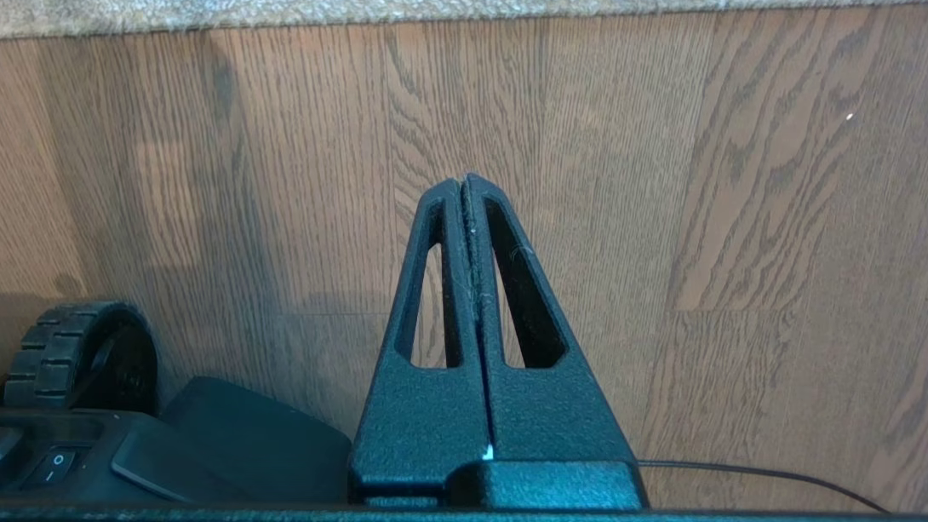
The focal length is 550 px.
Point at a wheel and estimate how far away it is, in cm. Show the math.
Location: (84, 365)
Edge pixels: (17, 353), (155, 358)
Apparent span = √((155 - 17)² + (358 - 353)²) = 138 px
Actual span ≈ 11.8 cm
Distance from the camera = focal length · actual span / apparent span = 550 · 11.8 / 138 = 47.0 cm
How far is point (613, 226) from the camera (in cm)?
48.1
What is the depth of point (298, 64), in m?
0.44
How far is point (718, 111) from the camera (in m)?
0.44
